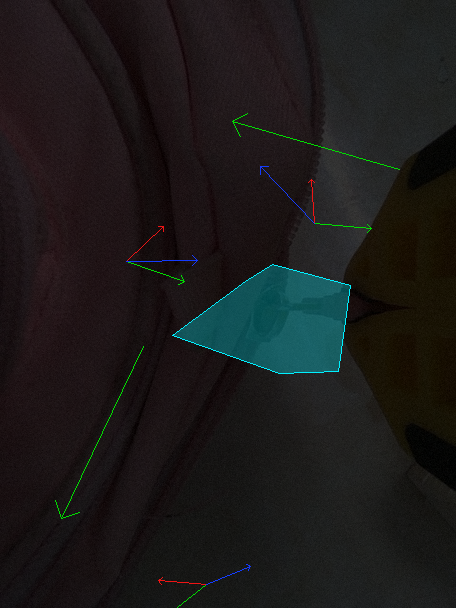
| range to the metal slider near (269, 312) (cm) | 9.2 |
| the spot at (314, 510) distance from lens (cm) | 13.8 |
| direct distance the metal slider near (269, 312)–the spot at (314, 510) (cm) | 9.0 |
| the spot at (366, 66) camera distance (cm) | 15.3 |
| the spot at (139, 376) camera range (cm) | 8.3 |
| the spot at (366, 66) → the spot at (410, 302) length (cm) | 13.8 |
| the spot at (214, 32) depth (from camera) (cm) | 6.9 |
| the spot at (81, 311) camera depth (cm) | 7.7 |
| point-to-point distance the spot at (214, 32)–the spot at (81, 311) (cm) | 5.9 |
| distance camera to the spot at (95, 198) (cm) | 7.4 |
